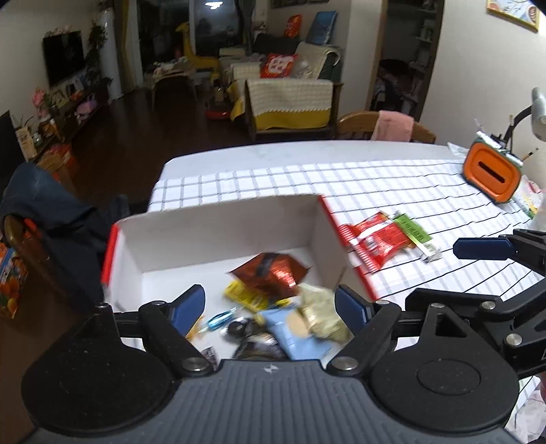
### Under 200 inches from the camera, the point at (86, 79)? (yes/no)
yes

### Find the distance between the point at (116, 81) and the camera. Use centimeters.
From the lens, the point at (116, 81) is about 329.3 centimeters away.

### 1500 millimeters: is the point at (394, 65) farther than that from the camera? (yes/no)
yes

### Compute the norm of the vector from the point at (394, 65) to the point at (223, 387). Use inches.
A straight line from the point at (394, 65) to the point at (223, 387) would be 164.7 inches long.

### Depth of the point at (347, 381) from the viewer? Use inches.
From the lens, the point at (347, 381) is about 2.0 inches away.

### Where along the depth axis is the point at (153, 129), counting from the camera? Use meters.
From the viewpoint of this photo, the point at (153, 129) is 2.386 meters away.

